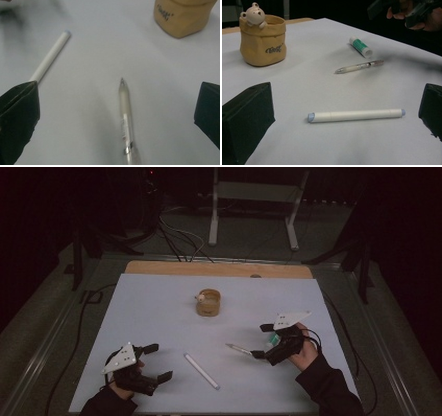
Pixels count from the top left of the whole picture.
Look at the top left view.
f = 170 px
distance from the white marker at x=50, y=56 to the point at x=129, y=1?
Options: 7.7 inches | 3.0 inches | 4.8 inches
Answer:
7.7 inches
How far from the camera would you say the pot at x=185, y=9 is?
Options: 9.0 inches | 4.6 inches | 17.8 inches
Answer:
9.0 inches
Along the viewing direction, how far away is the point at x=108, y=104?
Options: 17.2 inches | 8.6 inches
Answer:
8.6 inches
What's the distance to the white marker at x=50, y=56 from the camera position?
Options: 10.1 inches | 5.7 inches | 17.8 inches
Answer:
10.1 inches
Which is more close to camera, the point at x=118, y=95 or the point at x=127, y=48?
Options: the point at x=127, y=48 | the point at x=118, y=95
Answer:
the point at x=118, y=95
